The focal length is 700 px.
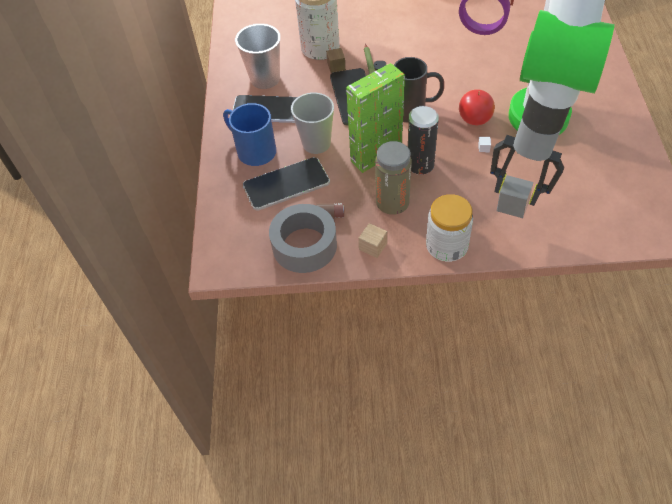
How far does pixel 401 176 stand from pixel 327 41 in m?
0.453

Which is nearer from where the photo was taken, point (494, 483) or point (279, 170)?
point (279, 170)

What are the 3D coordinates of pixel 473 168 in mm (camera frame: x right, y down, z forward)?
(264, -160, 1339)

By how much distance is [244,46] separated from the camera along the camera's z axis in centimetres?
146.0

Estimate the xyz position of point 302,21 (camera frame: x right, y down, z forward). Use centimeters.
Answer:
(-6.9, -47.6, 146.1)

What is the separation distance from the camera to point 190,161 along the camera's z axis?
1.871m

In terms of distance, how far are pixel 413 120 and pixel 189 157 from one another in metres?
0.814

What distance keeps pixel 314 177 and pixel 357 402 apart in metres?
0.806

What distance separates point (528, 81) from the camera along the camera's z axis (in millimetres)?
1293

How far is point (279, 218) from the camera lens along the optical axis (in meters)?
1.235

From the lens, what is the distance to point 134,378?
1997mm

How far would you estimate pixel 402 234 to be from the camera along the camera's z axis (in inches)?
49.61

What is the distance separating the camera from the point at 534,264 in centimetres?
120.9

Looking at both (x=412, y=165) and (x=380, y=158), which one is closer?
(x=380, y=158)

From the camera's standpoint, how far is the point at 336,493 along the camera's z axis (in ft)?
5.848

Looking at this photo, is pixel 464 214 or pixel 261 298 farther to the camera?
pixel 261 298

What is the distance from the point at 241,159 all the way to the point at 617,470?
1.232m
